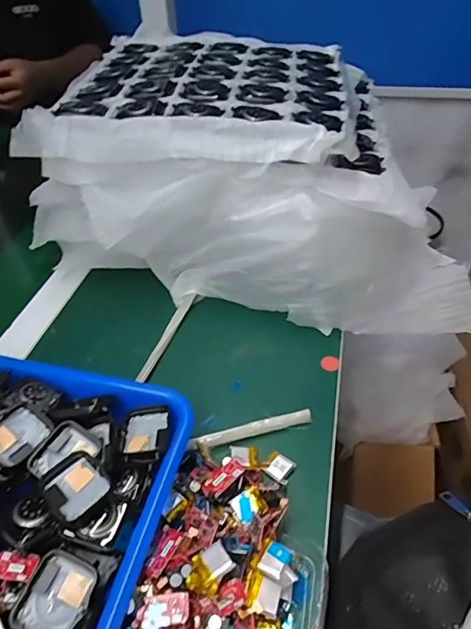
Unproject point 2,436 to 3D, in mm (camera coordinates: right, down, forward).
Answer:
(-163, 85, 312)

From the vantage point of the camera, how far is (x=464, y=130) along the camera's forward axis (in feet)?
3.351

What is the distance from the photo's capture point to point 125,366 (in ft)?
1.416

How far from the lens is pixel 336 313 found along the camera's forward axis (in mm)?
424

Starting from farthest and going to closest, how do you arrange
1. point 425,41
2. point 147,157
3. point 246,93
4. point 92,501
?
1. point 425,41
2. point 246,93
3. point 147,157
4. point 92,501

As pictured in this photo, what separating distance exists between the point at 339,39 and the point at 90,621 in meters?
0.967

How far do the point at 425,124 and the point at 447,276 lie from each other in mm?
773

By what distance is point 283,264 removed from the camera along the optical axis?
417 millimetres

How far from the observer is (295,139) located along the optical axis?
374 millimetres

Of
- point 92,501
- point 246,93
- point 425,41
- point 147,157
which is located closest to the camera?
point 92,501

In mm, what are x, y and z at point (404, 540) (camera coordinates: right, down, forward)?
(143, 192, 384)

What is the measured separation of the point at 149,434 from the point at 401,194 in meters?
0.291

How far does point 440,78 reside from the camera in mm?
885

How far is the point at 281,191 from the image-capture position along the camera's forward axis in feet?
1.318

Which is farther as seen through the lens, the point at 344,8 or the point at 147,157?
the point at 344,8

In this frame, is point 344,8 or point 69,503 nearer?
point 69,503

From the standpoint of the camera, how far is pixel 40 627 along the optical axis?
247 millimetres

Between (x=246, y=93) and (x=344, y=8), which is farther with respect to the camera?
(x=344, y=8)

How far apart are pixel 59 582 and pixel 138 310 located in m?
0.258

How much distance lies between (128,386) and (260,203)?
20.1 cm

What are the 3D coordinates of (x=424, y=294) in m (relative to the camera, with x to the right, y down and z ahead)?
(0.188, -0.020, 0.444)

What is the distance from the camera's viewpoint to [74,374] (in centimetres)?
36.3
